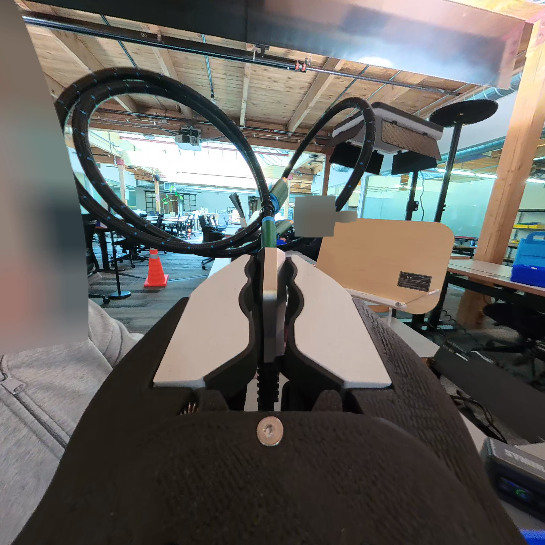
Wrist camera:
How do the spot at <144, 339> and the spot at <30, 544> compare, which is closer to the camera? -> spot at <30, 544>
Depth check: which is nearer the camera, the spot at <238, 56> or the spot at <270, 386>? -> spot at <270, 386>
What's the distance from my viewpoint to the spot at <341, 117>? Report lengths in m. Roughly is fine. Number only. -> 4.87
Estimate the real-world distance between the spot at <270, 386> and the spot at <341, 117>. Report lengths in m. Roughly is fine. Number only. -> 6.01
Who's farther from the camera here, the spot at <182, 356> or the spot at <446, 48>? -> spot at <446, 48>
